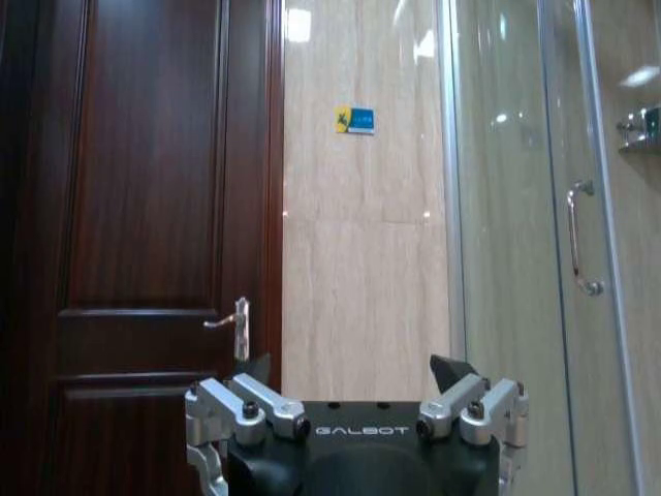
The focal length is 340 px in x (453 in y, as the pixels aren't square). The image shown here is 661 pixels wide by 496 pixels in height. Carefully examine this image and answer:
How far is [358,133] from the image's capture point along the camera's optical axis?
985 millimetres

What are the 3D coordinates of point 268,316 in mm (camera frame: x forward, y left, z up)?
(879, 174, -126)

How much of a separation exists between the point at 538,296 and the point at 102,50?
4.215 feet

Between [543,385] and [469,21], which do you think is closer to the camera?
[543,385]

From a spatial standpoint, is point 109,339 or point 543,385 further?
point 109,339

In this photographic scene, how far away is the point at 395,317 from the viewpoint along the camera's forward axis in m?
0.928

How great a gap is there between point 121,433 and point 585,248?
3.731 feet

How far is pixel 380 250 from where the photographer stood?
0.944 metres

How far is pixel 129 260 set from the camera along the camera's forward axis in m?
0.956

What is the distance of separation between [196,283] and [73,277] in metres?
0.334

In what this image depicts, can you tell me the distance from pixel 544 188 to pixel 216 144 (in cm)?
88.0

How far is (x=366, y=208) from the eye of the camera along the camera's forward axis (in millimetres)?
954

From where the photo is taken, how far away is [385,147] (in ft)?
3.241

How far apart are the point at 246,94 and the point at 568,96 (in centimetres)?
85.6

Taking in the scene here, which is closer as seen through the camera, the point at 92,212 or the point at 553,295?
the point at 553,295

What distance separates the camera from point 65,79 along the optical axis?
0.985 metres

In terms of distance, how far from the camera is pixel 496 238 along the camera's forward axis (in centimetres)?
83.5

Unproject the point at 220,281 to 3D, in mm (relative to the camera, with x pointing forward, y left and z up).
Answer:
(983, 335, -64)

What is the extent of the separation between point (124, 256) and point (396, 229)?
78.1cm

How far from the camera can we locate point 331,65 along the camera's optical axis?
101.1 cm

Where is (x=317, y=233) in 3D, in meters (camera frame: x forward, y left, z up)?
(0.931, 0.047, 0.041)
